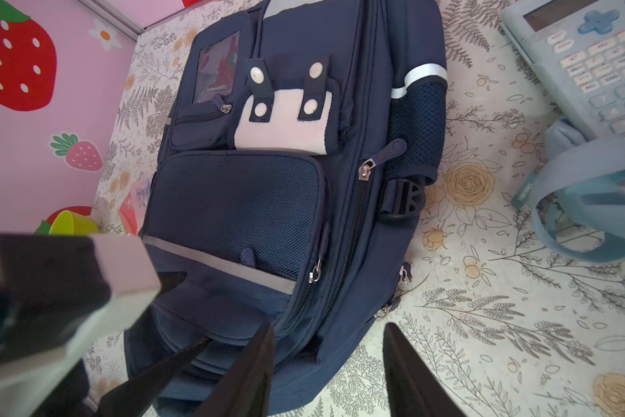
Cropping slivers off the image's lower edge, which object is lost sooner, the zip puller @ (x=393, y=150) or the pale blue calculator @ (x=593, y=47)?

the zip puller

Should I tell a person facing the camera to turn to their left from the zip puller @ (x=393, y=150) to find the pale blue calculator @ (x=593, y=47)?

yes

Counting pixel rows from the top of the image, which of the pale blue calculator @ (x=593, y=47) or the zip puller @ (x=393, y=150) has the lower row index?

the pale blue calculator

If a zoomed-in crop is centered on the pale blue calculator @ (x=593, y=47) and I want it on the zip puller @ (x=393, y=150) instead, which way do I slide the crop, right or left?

left

